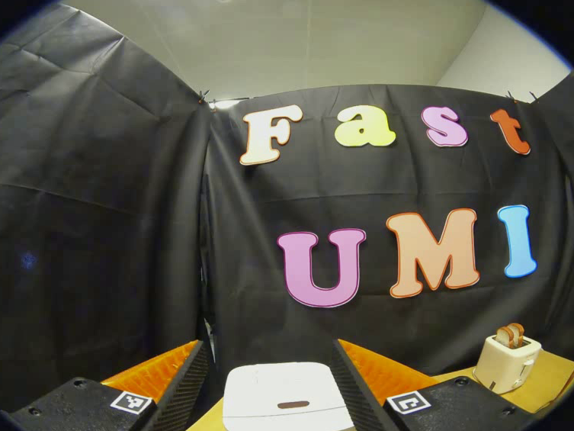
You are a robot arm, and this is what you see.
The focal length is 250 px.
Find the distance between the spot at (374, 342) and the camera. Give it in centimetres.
Around 70.2 cm
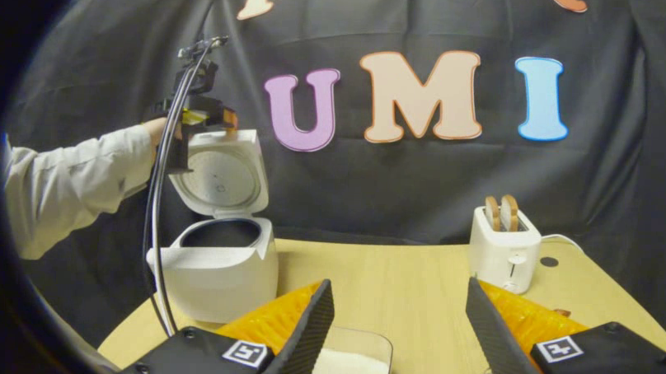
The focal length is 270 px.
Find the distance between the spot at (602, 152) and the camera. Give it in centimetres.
Around 51.6 cm
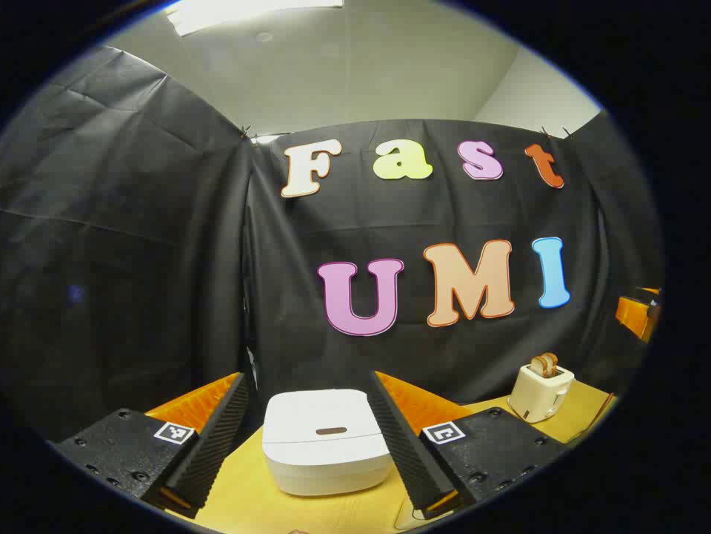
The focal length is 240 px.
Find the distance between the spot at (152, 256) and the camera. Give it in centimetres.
Around 41.1 cm
